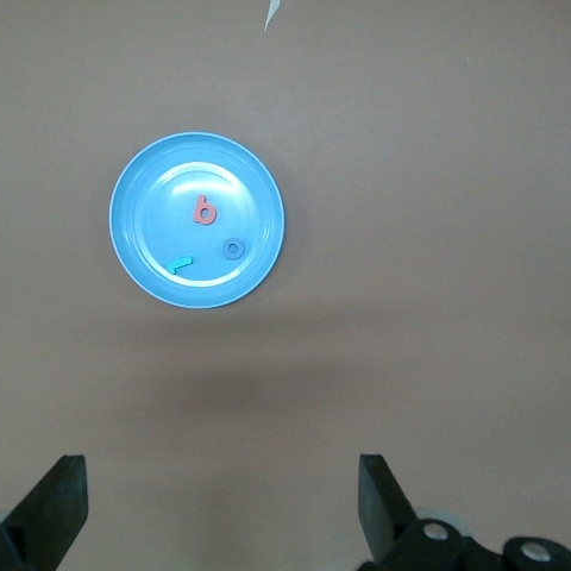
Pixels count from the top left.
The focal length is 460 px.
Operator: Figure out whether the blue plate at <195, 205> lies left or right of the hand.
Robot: left
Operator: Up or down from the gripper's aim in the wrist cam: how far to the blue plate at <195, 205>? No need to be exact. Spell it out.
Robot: thirteen centimetres up
